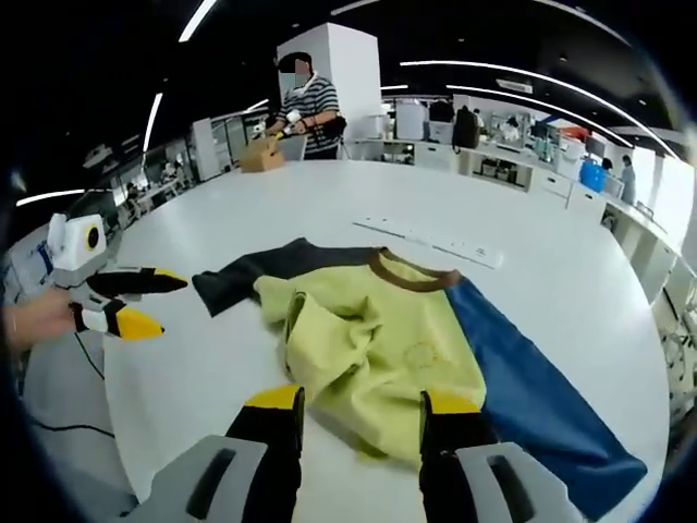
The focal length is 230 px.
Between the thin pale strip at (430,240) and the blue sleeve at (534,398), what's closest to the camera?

The blue sleeve.

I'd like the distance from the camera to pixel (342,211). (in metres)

0.512 metres.

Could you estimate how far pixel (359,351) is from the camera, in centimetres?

17.8 centimetres.

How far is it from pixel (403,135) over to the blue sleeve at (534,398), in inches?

98.7 inches.

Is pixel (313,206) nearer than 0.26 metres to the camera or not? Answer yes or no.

No.

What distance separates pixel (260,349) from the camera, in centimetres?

23.9 centimetres.

